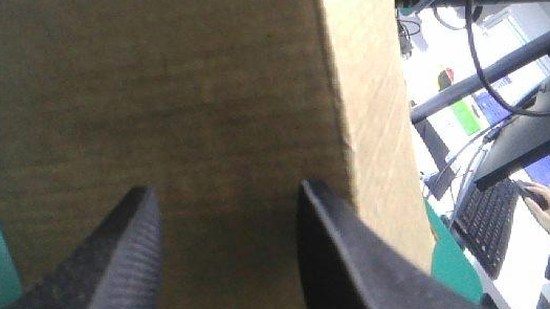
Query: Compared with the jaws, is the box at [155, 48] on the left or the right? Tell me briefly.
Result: From what I can see, left.
